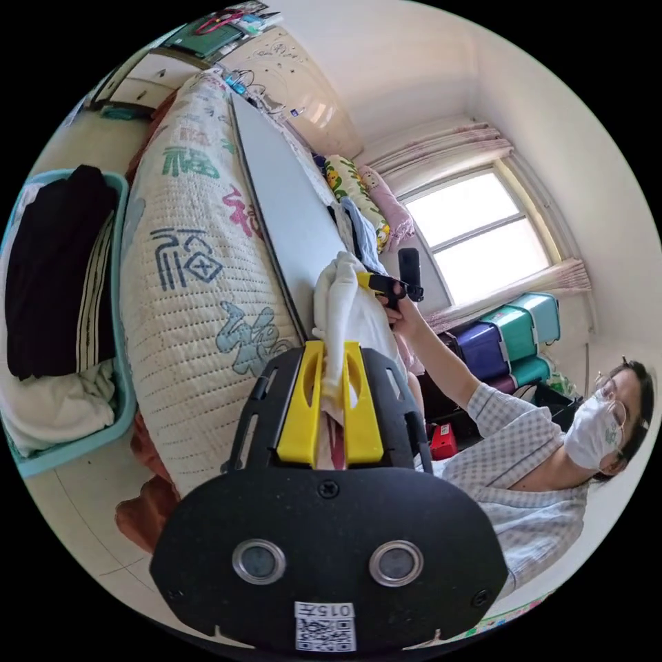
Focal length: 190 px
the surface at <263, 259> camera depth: 0.24 m
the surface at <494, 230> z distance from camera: 1.62 m
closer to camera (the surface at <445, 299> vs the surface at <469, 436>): the surface at <469, 436>
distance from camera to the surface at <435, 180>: 1.72 m
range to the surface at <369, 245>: 0.81 m
